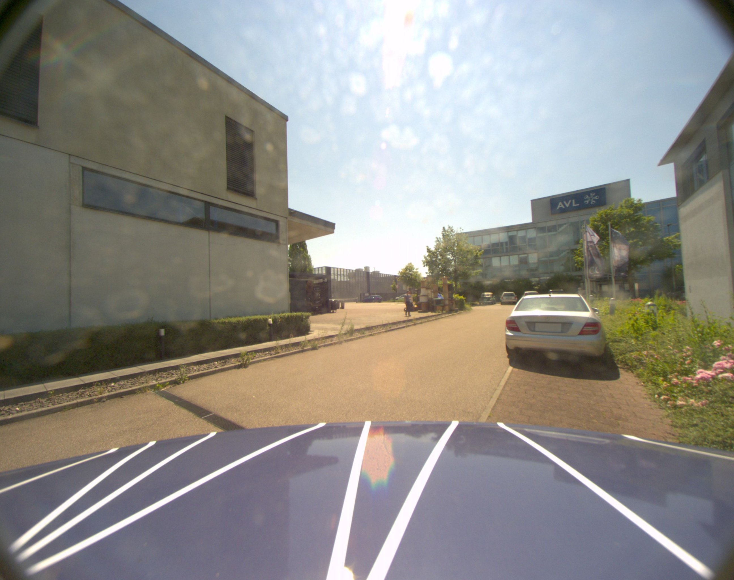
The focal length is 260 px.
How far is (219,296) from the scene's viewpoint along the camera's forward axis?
836cm

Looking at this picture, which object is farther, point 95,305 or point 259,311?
point 259,311

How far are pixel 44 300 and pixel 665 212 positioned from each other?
160 feet

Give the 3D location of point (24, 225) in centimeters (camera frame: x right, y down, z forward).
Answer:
(-709, -139, 531)

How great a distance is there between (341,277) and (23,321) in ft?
205

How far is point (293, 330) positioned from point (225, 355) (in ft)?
8.18

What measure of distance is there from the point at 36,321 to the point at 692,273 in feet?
84.0

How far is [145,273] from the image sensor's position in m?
6.91

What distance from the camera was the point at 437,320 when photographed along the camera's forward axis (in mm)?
16293

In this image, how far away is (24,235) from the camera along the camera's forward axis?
5.31 meters

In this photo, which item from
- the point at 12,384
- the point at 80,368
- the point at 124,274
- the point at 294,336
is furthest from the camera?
the point at 294,336

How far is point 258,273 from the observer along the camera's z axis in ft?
31.2

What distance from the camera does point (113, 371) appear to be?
17.8ft

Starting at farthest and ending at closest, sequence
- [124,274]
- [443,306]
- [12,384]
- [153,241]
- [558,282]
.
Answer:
[558,282] → [443,306] → [153,241] → [124,274] → [12,384]

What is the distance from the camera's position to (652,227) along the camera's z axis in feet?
81.4

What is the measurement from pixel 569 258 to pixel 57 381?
153 feet

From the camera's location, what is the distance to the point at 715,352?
10.5 ft

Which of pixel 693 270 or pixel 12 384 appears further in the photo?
pixel 693 270

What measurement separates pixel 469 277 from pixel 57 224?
35.0m

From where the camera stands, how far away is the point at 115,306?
6400 millimetres

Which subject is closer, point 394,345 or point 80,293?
point 80,293

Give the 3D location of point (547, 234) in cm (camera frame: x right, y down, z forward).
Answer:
(2567, -830, 3698)

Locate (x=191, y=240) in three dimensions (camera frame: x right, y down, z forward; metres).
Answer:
(-5.37, -1.59, 7.81)
